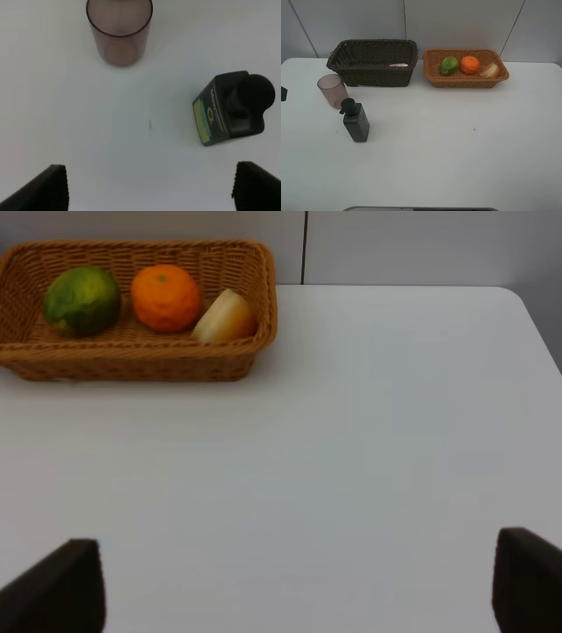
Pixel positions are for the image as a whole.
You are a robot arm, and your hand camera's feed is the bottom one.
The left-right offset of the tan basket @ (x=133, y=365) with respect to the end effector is 14.3 centimeters left.
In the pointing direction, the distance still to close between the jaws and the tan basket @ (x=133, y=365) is 39.2 centimeters.
